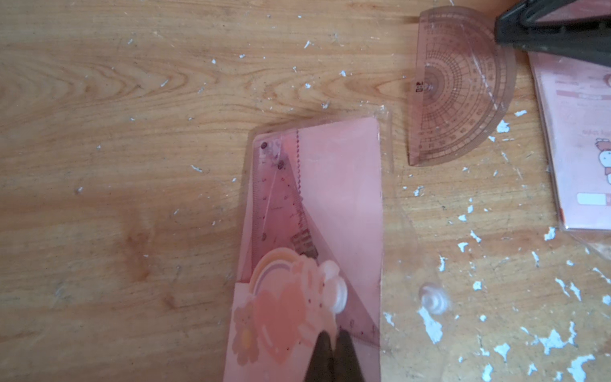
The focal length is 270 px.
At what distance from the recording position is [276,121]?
0.581 ft

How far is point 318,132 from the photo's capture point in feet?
0.579

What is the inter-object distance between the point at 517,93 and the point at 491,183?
0.251ft

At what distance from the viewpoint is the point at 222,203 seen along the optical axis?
6.39 inches

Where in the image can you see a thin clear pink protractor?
(458, 89)

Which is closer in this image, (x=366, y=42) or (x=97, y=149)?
(x=97, y=149)

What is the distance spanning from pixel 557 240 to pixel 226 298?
210 millimetres

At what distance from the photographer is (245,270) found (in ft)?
0.495

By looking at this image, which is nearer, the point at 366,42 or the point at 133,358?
the point at 133,358

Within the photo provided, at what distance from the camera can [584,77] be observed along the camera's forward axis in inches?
7.37

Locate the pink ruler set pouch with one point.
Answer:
(317,218)

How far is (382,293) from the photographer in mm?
151

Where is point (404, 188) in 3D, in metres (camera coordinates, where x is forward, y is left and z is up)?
(0.168, -0.064, 0.001)

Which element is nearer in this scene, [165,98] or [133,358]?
[133,358]

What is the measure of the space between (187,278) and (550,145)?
25.1 cm

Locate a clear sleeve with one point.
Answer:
(600, 159)

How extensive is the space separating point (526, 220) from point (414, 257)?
0.083 metres

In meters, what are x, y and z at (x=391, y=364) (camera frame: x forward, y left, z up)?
(0.142, -0.047, -0.088)

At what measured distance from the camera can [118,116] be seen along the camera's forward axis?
174 mm

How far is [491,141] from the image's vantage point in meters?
0.179
